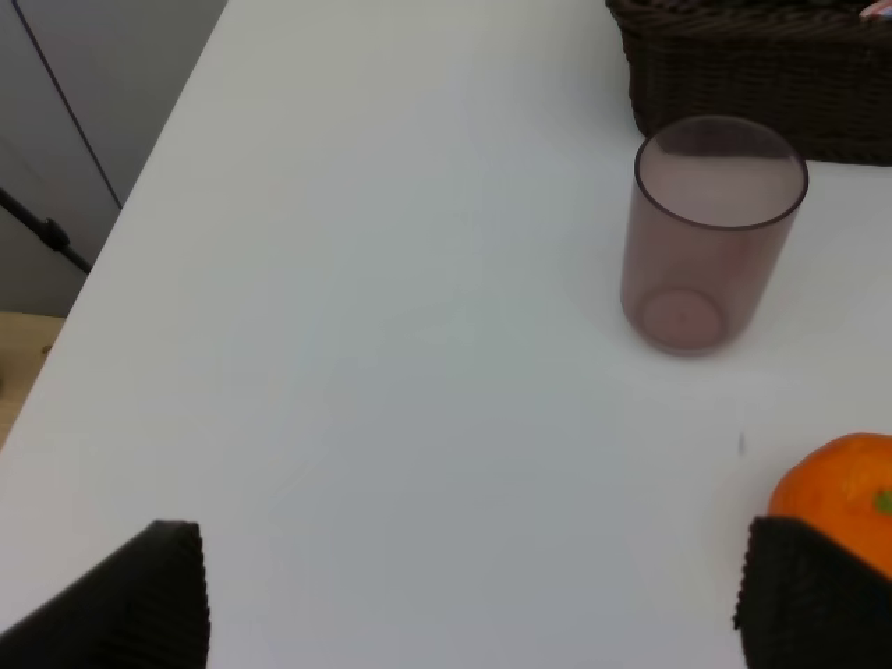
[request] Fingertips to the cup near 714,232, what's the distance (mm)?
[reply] Roughly 247 mm.
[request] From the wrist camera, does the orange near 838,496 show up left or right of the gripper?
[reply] Right, I think.
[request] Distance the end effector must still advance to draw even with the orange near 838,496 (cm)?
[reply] Still 16.7 cm.
